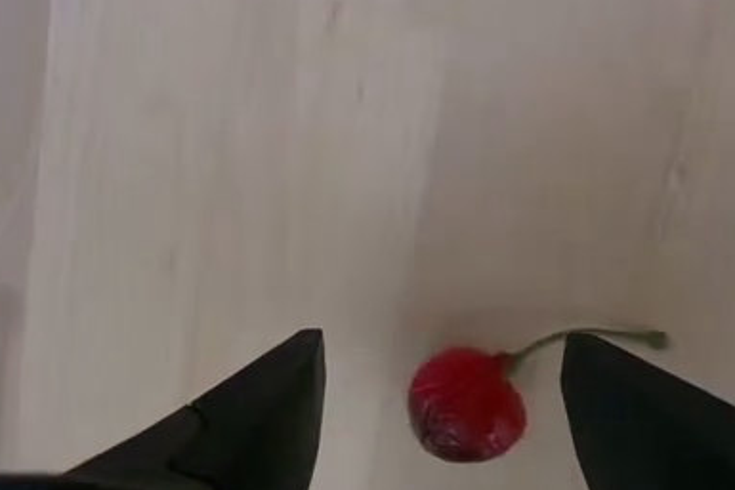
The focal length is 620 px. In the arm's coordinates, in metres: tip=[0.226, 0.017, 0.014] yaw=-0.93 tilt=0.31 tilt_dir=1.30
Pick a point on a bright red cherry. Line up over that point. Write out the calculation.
Bright red cherry: pixel (464, 405)
Going straight down, the gripper lands at: (460, 325)
Error right in the picture ≈ 0.002 m
Error up in the picture ≈ -0.014 m
Picture right, in the arm's axes = (cos(yaw), sin(yaw)) = (cos(-0.93), sin(-0.93)) = (0.598, -0.802)
Picture up, in the arm's axes = (-sin(yaw), cos(yaw)) = (0.802, 0.598)
Move = error right * picture right + error up * picture up = 0.002 * (0.598, -0.802) + (-0.014) * (0.802, 0.598) = (-0.010, -0.010) m
Target = tip + move = (0.226, 0.017) + (-0.010, -0.010) = (0.216, 0.007) m
Length of the move = sqrt((-0.010)^2 + (-0.010)^2) = 0.014 m
Lined up before the move (within 0.02 m)? 0.014 < 0.02, so yes
